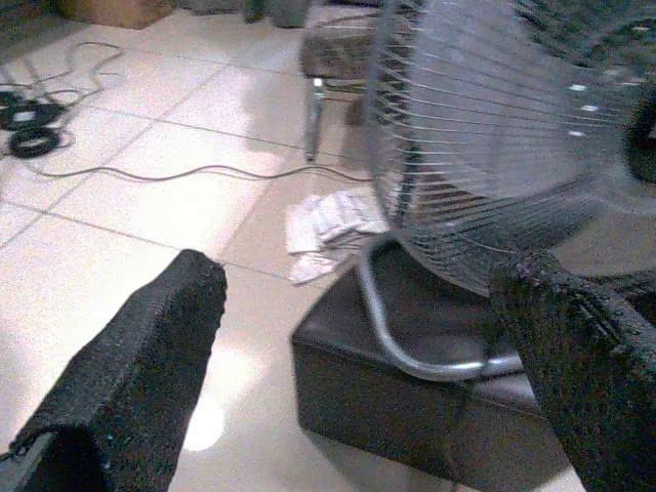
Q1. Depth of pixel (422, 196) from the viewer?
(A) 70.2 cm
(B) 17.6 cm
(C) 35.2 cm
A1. C

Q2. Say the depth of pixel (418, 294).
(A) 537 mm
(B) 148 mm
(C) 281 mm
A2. A

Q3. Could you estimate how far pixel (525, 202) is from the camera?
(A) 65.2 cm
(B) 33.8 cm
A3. B

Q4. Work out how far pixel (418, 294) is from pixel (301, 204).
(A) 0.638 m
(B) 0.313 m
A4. A

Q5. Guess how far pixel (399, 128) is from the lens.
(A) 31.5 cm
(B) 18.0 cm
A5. A

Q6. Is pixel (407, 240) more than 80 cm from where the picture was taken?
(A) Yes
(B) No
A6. B

